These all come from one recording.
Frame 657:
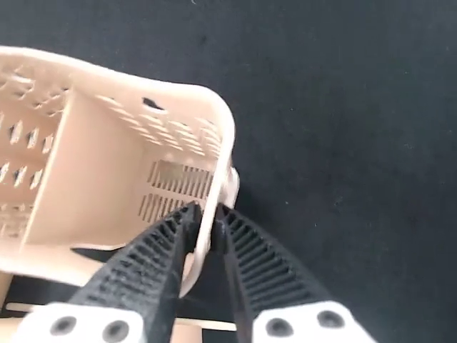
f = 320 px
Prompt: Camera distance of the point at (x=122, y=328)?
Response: Estimated at 3.1 in.

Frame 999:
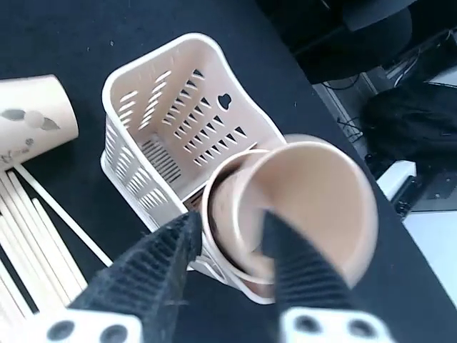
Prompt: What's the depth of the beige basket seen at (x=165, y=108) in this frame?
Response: It's roughly 11.0 in from the lens.

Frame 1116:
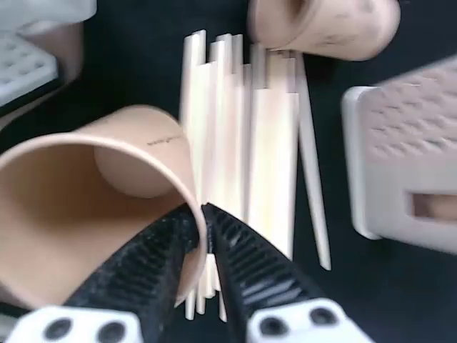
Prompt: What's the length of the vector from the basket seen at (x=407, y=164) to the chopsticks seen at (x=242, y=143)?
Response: They're about 5.0 in apart.

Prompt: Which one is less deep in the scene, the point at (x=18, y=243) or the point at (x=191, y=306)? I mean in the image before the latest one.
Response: That would be the point at (x=18, y=243).

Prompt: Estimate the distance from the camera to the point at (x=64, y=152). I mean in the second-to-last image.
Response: I'd estimate 11.5 in.

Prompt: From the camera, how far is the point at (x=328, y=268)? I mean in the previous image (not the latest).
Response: 3.8 in.

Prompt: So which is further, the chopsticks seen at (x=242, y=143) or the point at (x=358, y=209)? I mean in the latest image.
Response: The point at (x=358, y=209) is deeper.

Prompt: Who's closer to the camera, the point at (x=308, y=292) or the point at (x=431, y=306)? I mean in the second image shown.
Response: The point at (x=308, y=292) is closer to the camera.

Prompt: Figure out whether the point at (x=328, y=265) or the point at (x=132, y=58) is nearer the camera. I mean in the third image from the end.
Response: The point at (x=328, y=265), I think.

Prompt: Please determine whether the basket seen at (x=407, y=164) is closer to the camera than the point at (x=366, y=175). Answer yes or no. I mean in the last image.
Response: yes

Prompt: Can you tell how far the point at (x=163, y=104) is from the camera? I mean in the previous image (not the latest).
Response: Roughly 10.6 in.

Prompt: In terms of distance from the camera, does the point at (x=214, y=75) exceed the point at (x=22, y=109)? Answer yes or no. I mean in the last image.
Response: yes

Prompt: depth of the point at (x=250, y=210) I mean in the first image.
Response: Looks like 10.3 in.

